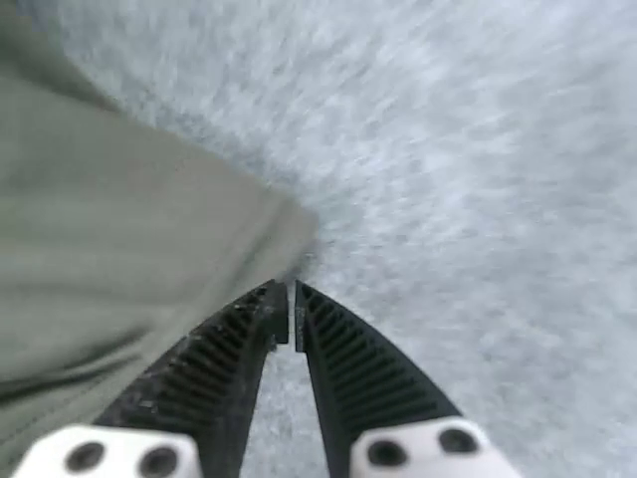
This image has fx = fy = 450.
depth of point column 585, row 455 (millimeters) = 198
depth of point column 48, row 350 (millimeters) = 148
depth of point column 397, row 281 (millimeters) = 167
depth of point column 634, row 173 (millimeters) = 168
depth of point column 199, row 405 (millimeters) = 87
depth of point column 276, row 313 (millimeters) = 124
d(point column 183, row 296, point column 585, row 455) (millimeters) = 186
